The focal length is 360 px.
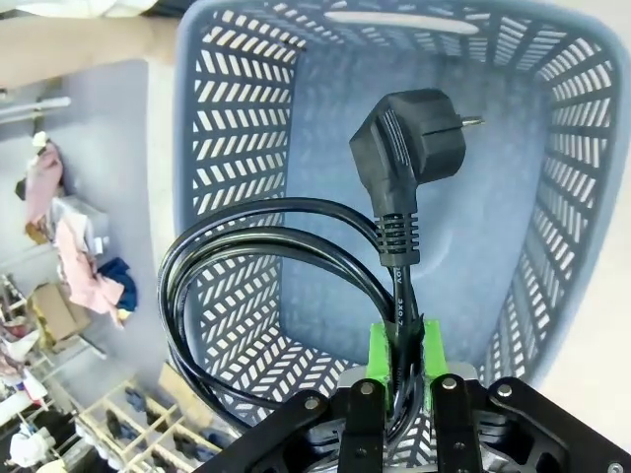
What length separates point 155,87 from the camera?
1510 millimetres

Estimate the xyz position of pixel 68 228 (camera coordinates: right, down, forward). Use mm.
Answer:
(-1478, -85, 1771)

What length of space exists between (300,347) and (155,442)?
2495 millimetres

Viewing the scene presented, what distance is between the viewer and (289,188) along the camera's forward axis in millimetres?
308

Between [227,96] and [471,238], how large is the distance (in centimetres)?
20.4

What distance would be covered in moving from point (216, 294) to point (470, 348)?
0.218 m

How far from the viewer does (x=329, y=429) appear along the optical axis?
93mm

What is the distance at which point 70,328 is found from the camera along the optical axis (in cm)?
239.0

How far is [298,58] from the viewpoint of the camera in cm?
26.4

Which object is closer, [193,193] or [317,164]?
[193,193]

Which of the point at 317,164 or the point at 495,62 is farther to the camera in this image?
the point at 317,164

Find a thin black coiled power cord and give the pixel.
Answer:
[405, 147]

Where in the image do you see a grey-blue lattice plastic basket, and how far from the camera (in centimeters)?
[232,147], 23.1 centimeters

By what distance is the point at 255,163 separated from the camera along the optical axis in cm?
26.0

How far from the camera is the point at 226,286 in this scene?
266 millimetres

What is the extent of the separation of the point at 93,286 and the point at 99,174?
0.699 m

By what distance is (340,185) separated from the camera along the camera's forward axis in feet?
0.946

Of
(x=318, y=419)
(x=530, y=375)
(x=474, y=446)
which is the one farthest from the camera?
(x=530, y=375)

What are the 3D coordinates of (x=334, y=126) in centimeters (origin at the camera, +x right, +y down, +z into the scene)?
(1.4, -9.2, 27.4)
